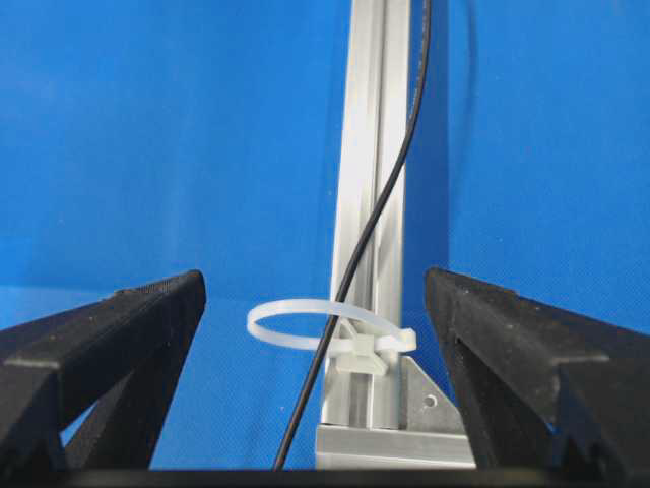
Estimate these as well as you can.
Identify the one closer to the camera: pixel (20, 344) or pixel (111, 145). pixel (20, 344)
how far away is pixel (585, 446) from pixel (111, 145) ~315 millimetres
Pixel (398, 101) is how far from the camera? ~319 millimetres
what depth is pixel (527, 171) at ~330 millimetres
At what distance from the camera does pixel (391, 421) appear? ~251 millimetres
Say the depth of pixel (585, 446). ~75 millimetres
For the log: distance between pixel (527, 171) and pixel (391, 421)? ~152 millimetres
